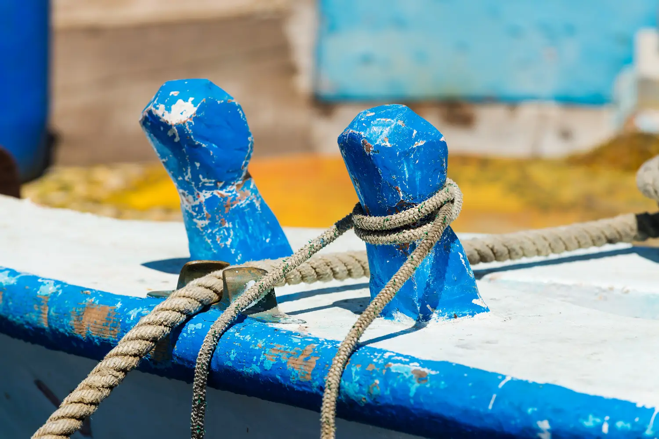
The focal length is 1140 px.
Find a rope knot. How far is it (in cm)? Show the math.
Pixel: (408, 218)
Edges: (357, 235), (461, 201)
Apparent size = sqrt((461 - 357)**2 + (235 - 201)**2) = 109 px
Actual size ~ 9.8 cm
Depth = focal length * actual size / apparent size = 1140 * 9.8 / 109 = 102.5 cm
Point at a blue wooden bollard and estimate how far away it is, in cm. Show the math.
Pixel: (397, 186)
Edges: (375, 107), (441, 316)
Apparent size = sqrt((441 - 375)**2 + (316 - 107)**2) = 219 px
Actual size ~ 19.8 cm
Depth = focal length * actual size / apparent size = 1140 * 19.8 / 219 = 103.1 cm
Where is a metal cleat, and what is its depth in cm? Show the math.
Pixel: (262, 306)
Edges: (222, 272), (301, 323)
Apparent size = sqrt((301 - 222)**2 + (323 - 272)**2) = 94 px
Actual size ~ 8.8 cm
Depth = focal length * actual size / apparent size = 1140 * 8.8 / 94 = 106.7 cm
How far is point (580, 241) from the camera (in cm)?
136.5
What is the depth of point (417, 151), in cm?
101.1
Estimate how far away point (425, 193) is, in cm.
102.3
